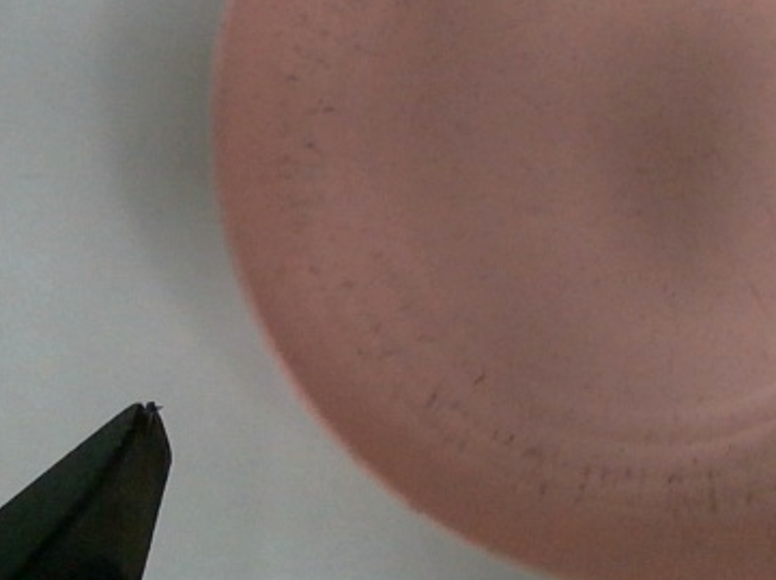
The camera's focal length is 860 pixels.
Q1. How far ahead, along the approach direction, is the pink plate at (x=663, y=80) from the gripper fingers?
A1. 13.6 centimeters

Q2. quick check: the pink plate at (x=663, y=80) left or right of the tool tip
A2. right

